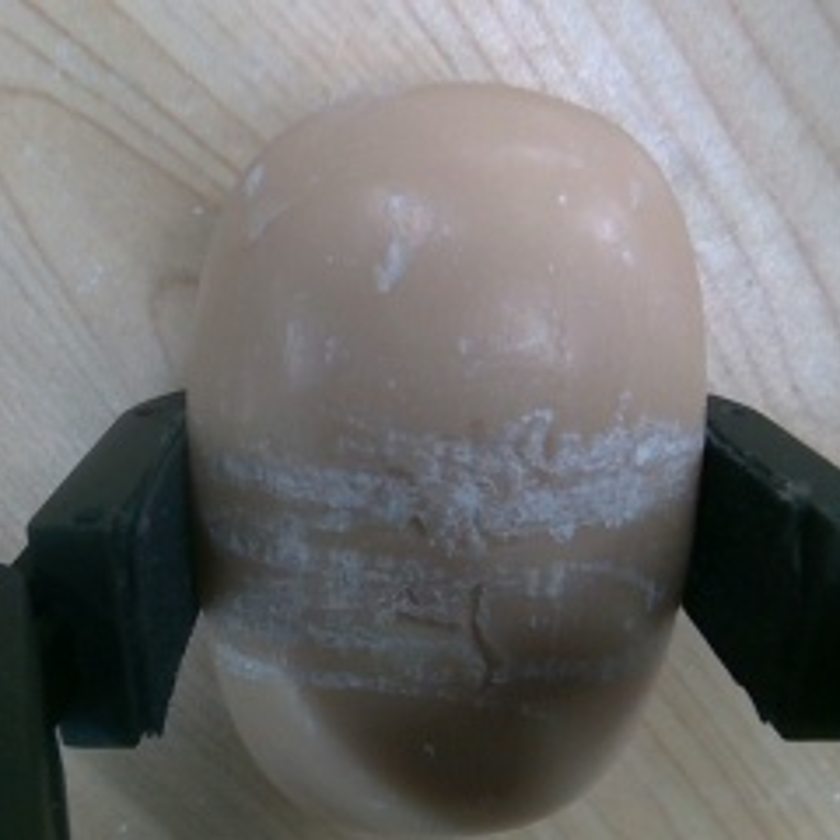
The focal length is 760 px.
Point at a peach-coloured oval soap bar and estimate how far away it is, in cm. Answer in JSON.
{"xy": [446, 376], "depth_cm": 7.0}
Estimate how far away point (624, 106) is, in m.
0.090
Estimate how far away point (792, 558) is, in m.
0.072
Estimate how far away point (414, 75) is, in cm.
8.9
